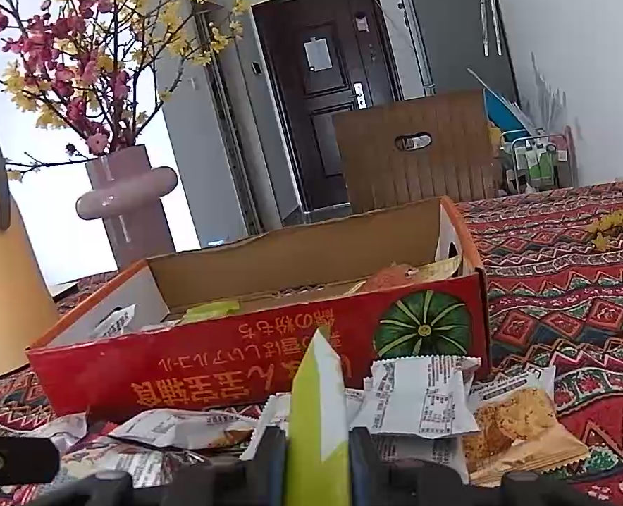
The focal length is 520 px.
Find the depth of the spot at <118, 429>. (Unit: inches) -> 11.4
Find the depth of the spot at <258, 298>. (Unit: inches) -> 21.6
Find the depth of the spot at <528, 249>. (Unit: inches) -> 19.9
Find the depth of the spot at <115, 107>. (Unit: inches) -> 25.2
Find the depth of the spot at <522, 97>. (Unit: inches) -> 107.7
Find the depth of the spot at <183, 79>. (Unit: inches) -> 127.1
